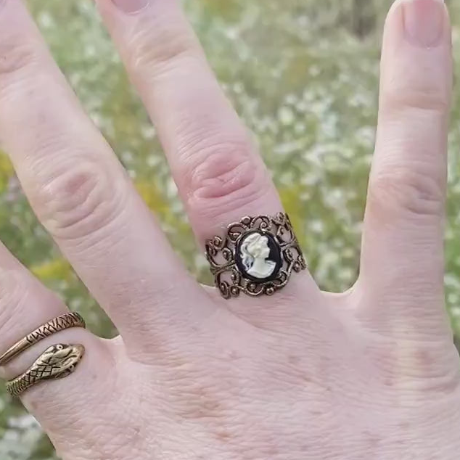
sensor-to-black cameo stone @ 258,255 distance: 250 mm
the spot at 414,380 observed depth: 252 mm
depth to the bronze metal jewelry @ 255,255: 251 mm
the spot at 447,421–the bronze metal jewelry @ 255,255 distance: 49 mm
